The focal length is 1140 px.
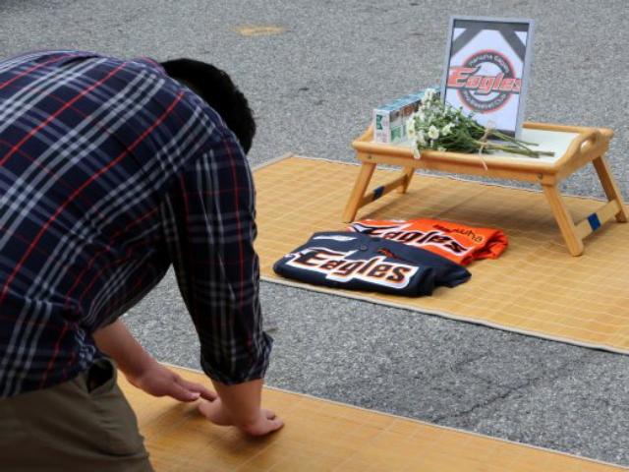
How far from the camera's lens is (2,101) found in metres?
1.59

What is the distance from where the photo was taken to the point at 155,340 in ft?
10.5

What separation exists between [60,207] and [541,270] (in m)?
2.24

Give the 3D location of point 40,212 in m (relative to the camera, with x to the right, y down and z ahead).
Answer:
(-0.37, -0.03, 1.55)

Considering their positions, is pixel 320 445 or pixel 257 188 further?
pixel 257 188

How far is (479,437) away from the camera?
8.45 ft

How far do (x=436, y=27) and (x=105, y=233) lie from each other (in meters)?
6.17

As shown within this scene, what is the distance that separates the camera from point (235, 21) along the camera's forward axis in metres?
8.00

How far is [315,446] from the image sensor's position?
99.5 inches

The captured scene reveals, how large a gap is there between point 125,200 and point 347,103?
4.19 m

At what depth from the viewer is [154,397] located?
2.77 m

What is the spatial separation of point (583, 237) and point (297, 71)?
10.1 feet

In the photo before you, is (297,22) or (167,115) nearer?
(167,115)

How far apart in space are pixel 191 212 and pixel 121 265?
0.13 metres

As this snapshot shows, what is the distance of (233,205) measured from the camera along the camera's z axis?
5.64ft

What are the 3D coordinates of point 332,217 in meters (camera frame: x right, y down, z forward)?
(0.06, -0.06, 4.06)

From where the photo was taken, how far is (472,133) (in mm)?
3842

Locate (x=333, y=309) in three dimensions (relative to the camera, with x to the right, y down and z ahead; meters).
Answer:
(0.06, 0.21, 3.35)

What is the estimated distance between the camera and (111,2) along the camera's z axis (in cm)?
888

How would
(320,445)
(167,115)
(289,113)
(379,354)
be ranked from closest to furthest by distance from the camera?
(167,115) < (320,445) < (379,354) < (289,113)

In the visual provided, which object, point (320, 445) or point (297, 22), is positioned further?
point (297, 22)

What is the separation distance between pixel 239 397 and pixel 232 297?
0.37m

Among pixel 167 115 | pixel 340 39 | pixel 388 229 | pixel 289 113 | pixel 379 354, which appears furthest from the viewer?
pixel 340 39
